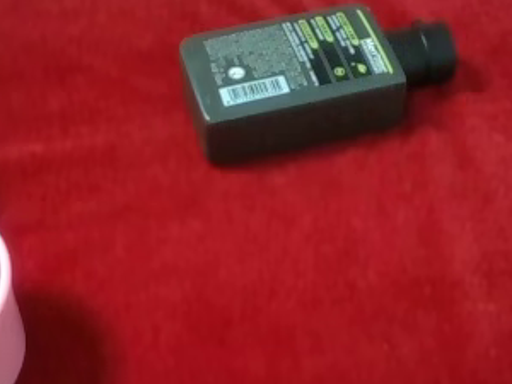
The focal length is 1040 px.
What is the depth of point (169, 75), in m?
0.55
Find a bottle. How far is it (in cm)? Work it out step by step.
Pixel: (309, 79)
Edges: (188, 104), (454, 51)
Span in the image = sqrt((454 - 188)^2 + (104 - 51)^2) = 271 px
Real span ≈ 14.0 cm
Distance = focal length * real span / span in the image = 1040 * 14.0 / 271 = 53.7 cm
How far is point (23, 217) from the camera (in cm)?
48.8
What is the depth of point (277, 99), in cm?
49.1
